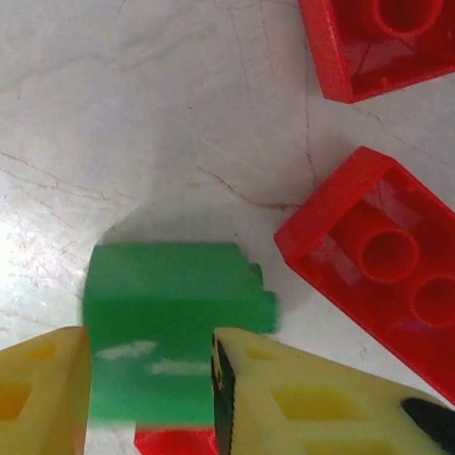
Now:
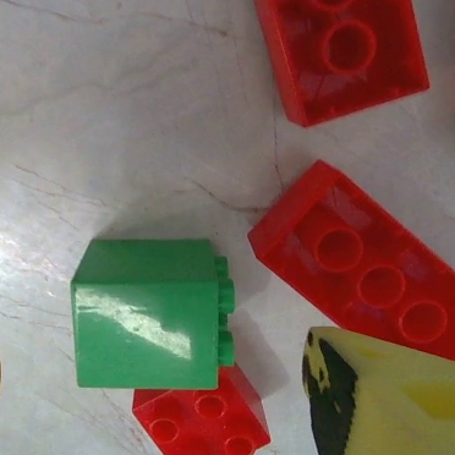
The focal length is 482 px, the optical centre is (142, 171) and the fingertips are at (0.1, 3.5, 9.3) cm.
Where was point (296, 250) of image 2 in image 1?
[331, 254]
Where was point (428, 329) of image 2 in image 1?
out of view
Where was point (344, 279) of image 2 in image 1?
[393, 291]
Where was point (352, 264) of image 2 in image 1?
[405, 274]
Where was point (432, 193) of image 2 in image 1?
out of view
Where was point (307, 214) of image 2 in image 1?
[348, 212]
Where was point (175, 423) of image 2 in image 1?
out of view
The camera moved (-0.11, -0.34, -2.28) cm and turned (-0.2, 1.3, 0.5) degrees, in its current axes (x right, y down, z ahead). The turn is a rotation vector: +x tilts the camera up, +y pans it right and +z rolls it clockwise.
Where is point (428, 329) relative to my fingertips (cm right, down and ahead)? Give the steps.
Same point in image 1: out of view, so can't triangulate
Depth by eye ≈ 13.2 cm
Right of the camera = (x − centre x) × depth / focal length = (428 − 142) × 13.2 / 482 = 7.8 cm
Down from the camera = (y − centre y) × depth / focal length = (329 − 171) × 13.2 / 482 = 4.3 cm
Offset = (right, down, depth) − fingertips = (7.8, 4.3, 13.2) − (0.1, 3.5, 9.3) = (7.7, 0.8, 3.9) cm
Between the fingers? no
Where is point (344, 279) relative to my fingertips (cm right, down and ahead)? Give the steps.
Same point in image 1: (393, 291)
Lens distortion: small
Corrected for the turn = (393, 291) rotated by (0.2, -1.3, -0.5) degrees = (380, 286)
Parallax in x = 380 − 344 = 36 px
Pixels from centre = 380 − 142 = 238 px
Depth = (focal length × move right − pixels from centre × move ahead) / parallax = (482 × (-0.11) − 238 × (-2.28)) / 36 = (-53.02 − (-542.64)) / 36 = 489.62 / 36 = 13.6 cm
Right of the camera = (x − centre x) × depth / focal length = (344 − 142) × 13.6 / 482 = 5.7 cm
Down from the camera = (y − centre y) × depth / focal length = (279 − 171) × 13.6 / 482 = 3.0 cm
Offset = (right, down, depth) − fingertips = (5.7, 3.0, 13.6) − (0.1, 3.5, 9.3) = (5.6, -0.5, 4.3) cm
Between the fingers? no
